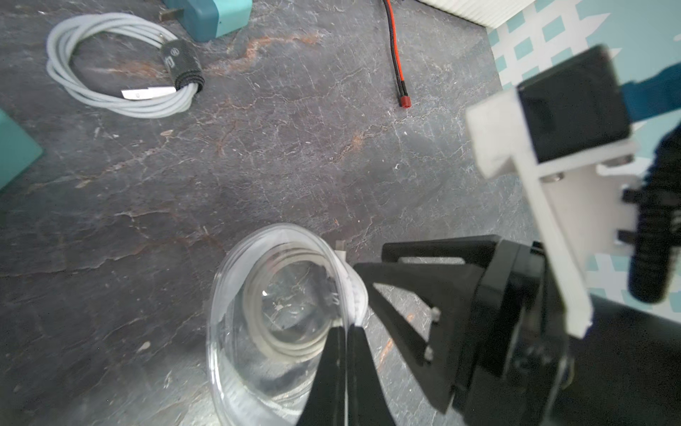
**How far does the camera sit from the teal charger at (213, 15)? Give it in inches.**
Roughly 6.1in.

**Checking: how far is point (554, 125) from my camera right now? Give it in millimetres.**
It's about 87mm away.

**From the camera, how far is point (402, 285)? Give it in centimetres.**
Depth: 12.8cm.

